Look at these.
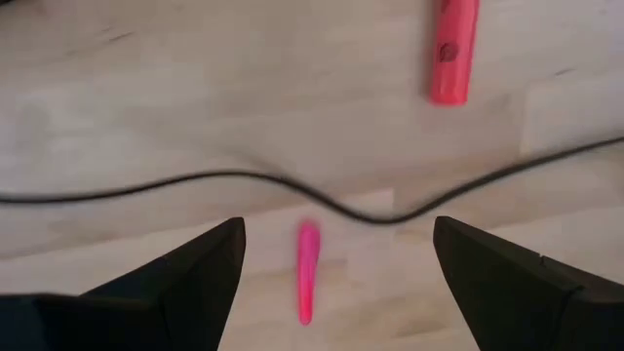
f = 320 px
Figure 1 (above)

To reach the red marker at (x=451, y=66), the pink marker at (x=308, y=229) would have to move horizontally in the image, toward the right.
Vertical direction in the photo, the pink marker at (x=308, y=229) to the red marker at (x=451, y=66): up.
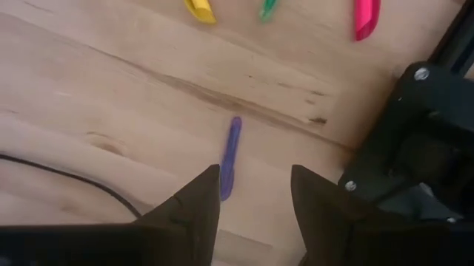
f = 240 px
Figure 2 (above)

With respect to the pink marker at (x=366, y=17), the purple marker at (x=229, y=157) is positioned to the left in the frame.
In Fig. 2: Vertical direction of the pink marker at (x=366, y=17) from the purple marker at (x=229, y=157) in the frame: up
